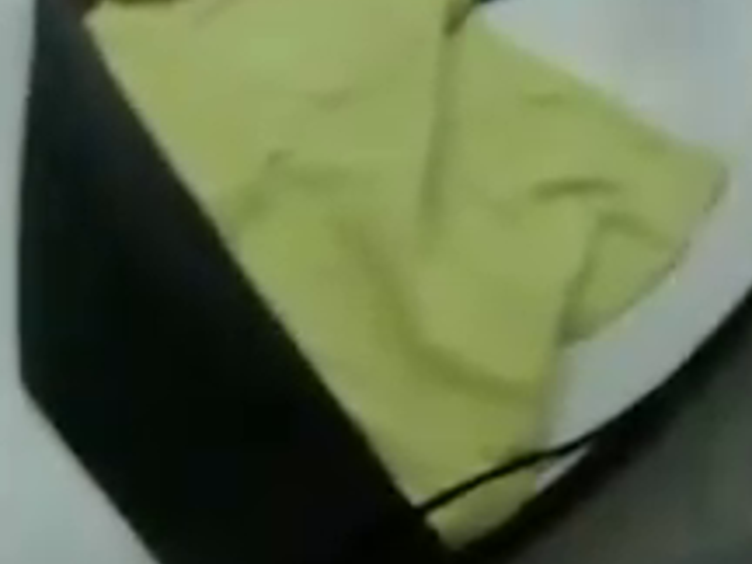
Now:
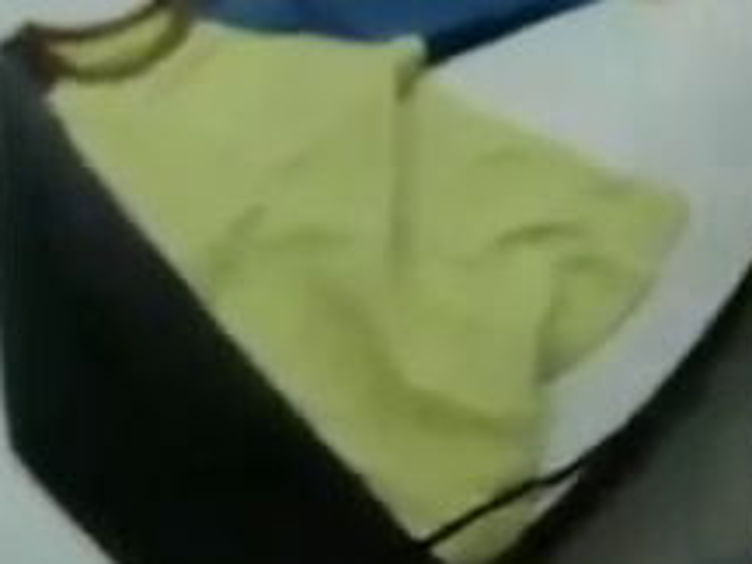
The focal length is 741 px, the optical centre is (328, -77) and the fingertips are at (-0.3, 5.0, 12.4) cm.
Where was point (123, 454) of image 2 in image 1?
[132, 398]
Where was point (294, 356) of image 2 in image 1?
[312, 303]
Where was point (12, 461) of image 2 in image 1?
[23, 400]
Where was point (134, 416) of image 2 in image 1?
[146, 358]
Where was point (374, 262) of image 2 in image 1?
[404, 208]
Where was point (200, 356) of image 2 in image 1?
[218, 299]
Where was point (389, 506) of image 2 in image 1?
[391, 468]
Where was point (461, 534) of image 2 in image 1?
[459, 502]
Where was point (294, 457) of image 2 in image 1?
[302, 411]
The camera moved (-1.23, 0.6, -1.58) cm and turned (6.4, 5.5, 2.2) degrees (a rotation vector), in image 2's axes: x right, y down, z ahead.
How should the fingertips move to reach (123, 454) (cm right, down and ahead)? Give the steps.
In image 1: (132, 398)
Lens distortion: too large to triangulate
Estimated depth ≈ 23.6 cm
Right of the camera ≈ -8.3 cm
Down from the camera ≈ 21.6 cm
Offset = (right, down, depth) - fingertips = (-8.3, 21.6, 23.6) - (-0.3, 5.0, 12.4) = (-8.0, 16.6, 11.2) cm
If I closed now, would that point be between the fingertips? no
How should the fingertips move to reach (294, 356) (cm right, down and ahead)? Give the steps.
In image 1: (312, 303)
Lens distortion: too large to triangulate
Estimated depth ≈ 29.3 cm
Right of the camera ≈ -1.5 cm
Down from the camera ≈ 19.6 cm
Offset = (right, down, depth) - fingertips = (-1.5, 19.6, 29.3) - (-0.3, 5.0, 12.4) = (-1.2, 14.6, 16.9) cm
If I closed now, would that point be between the fingertips? no
